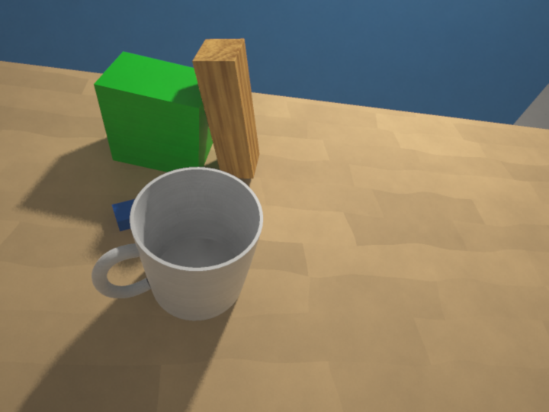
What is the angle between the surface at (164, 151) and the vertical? 0°.
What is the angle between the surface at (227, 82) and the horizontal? 90°.
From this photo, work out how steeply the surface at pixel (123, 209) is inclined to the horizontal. 0°.
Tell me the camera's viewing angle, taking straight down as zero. 40°.
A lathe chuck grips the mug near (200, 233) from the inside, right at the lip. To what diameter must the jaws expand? 0.089 m.
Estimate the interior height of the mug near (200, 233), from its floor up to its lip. 0.093 m.
